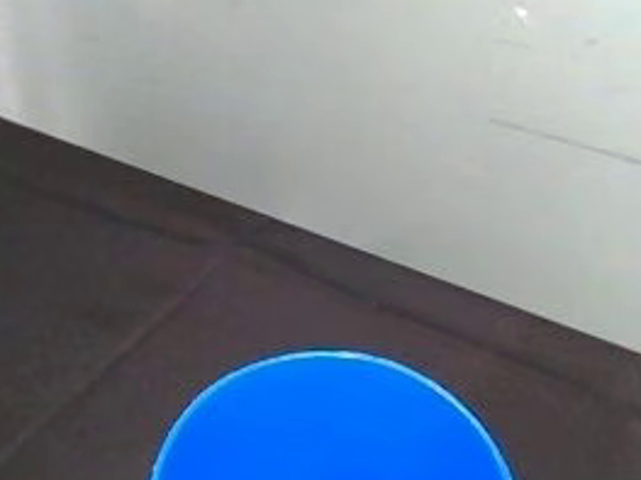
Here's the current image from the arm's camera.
- What's the distance from my viewpoint to point x=432, y=54, in mm? Number only.
= 756
- how far away is point x=430, y=35 from the camera in this shot
[mm] Number only.
= 749
- Measure point x=417, y=349 to point x=281, y=386, straight line. [mm] Number only.
= 300
